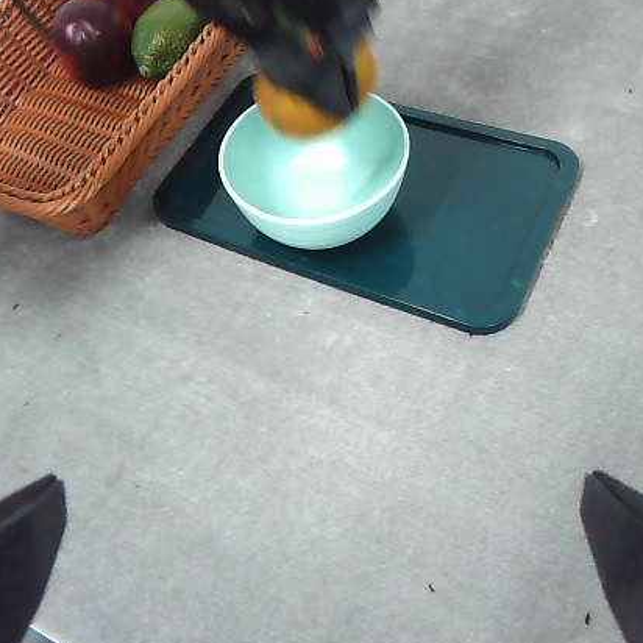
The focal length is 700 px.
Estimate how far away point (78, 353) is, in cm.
44.8
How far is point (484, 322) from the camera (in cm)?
42.1
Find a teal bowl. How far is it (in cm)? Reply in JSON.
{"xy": [316, 192], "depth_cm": 48.4}
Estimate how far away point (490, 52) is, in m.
0.552
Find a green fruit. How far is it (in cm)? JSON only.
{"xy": [170, 25], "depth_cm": 51.4}
